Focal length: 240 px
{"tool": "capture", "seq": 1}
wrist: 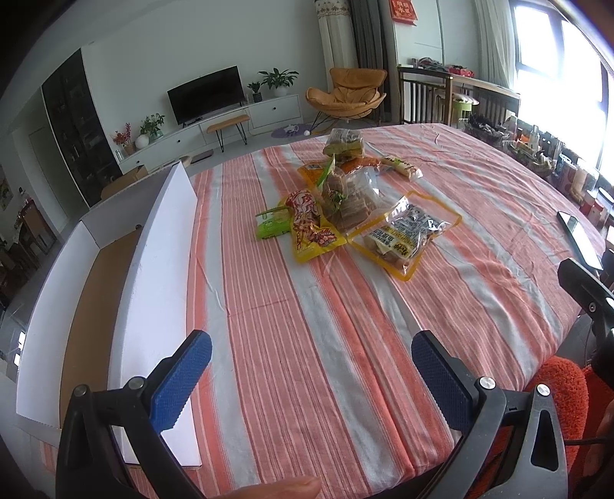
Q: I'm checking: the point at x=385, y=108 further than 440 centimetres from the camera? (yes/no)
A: no
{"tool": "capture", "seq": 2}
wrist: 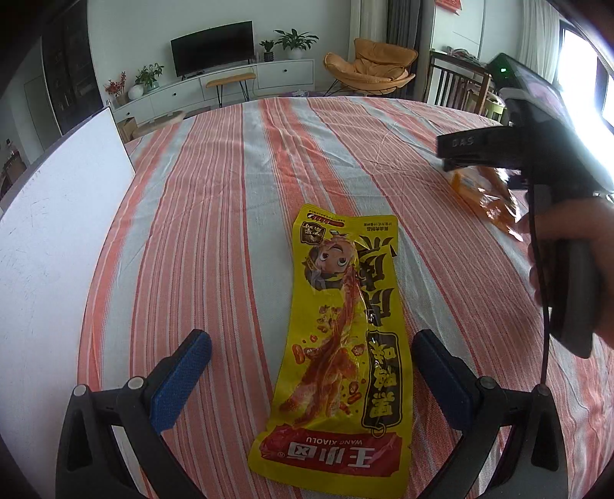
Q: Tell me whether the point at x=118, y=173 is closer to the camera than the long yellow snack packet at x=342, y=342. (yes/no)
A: no
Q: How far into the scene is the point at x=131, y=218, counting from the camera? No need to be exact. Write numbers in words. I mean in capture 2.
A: seventeen centimetres
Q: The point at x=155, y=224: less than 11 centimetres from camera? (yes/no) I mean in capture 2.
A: no
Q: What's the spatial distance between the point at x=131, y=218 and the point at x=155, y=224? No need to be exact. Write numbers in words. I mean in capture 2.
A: four centimetres
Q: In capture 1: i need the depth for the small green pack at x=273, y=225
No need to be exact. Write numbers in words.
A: thirty-four centimetres
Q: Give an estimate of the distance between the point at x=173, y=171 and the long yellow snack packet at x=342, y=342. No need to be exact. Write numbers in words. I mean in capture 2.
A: twenty-three centimetres
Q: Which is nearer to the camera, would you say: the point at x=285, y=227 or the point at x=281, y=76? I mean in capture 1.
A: the point at x=285, y=227
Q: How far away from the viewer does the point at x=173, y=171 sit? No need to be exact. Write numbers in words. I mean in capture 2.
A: twenty-one centimetres
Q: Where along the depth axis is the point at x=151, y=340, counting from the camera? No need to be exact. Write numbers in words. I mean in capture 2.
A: eleven centimetres
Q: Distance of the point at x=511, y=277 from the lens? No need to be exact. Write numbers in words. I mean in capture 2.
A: thirteen centimetres
